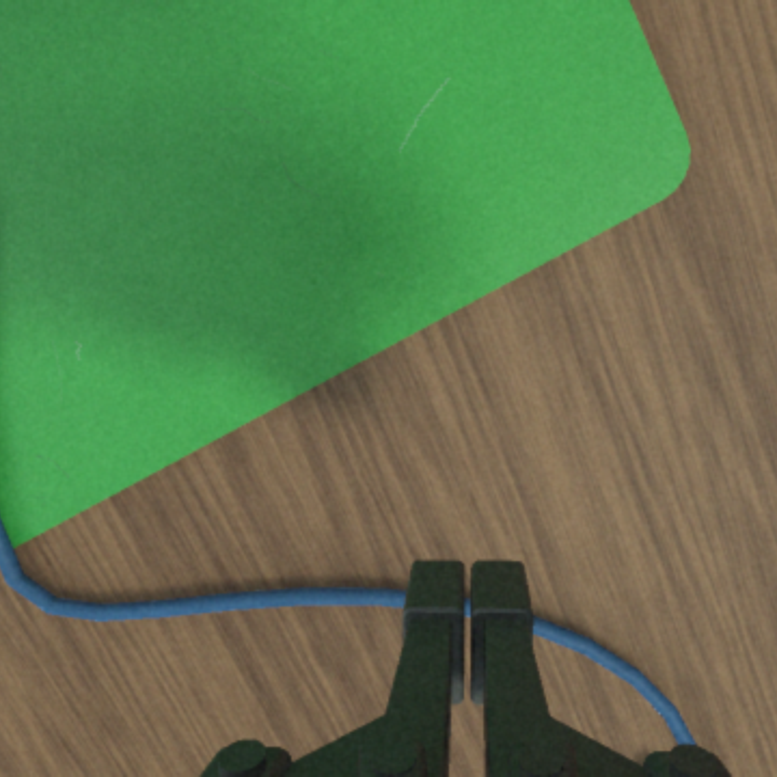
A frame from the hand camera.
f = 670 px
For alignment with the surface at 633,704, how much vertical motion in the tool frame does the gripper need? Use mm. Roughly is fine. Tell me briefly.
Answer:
A correction of 73mm down.
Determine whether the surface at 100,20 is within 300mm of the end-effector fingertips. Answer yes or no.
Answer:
yes
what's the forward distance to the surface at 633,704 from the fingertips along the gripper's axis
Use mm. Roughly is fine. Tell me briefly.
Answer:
73mm from the fingertips.
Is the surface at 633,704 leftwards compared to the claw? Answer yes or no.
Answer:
no
